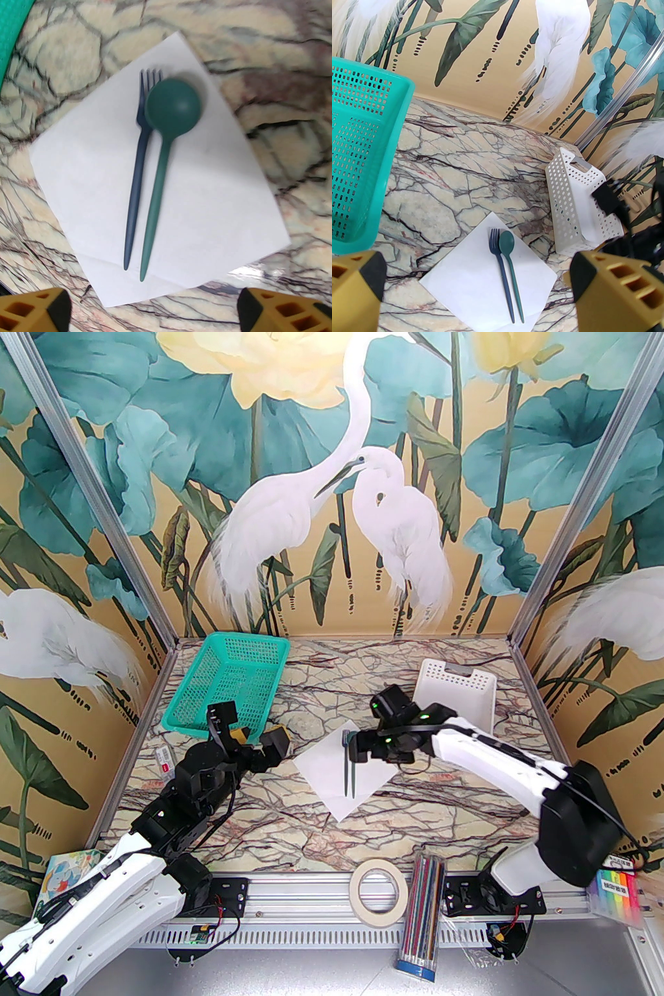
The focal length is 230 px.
My fingers vs the slim dark plastic fork near 135,186: how far apart, left to right? 2.0 centimeters to the left
How far would the fingers have to move in a straight line to touch the dark green round-bowled plastic spoon near 158,171? 10.4 centimeters
Along the approach direction, how far must the gripper still advance to reach the slim dark plastic fork near 135,186? 10.6 centimeters
